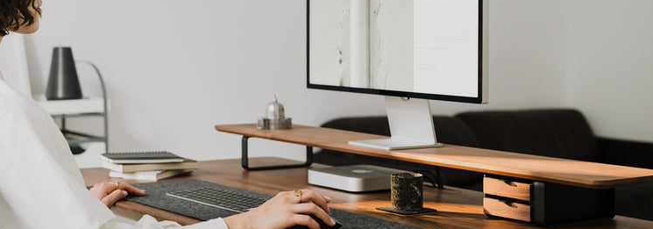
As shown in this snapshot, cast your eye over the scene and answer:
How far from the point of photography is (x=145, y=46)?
352 centimetres

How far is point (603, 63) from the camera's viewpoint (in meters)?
4.81

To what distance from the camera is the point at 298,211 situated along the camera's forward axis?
1.47 m

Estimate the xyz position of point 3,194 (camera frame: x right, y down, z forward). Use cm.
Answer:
(-47, 12, 117)

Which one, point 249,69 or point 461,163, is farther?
point 249,69

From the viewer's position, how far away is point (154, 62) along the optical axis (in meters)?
3.55

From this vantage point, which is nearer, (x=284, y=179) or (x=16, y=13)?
(x=16, y=13)

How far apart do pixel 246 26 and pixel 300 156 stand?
0.72m

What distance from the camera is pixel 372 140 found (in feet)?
6.96

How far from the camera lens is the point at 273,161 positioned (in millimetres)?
2673

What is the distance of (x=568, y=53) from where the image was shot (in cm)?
502

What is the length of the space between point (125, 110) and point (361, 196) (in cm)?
182

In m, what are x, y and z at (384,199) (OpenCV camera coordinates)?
(0.14, 0.20, 1.93)

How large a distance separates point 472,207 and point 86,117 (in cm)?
205

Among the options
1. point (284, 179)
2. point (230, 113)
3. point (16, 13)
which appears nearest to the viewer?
point (16, 13)

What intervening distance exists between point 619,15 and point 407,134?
3.05m

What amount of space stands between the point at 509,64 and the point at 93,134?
2489 mm

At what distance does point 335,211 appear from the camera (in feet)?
5.72

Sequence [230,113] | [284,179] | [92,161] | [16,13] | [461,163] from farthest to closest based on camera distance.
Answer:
[230,113]
[92,161]
[284,179]
[461,163]
[16,13]

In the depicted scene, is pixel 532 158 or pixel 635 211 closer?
pixel 532 158

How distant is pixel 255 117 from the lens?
385cm

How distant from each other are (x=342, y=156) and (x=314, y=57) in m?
1.32

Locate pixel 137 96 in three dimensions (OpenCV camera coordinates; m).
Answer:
(-0.82, -0.08, 3.52)
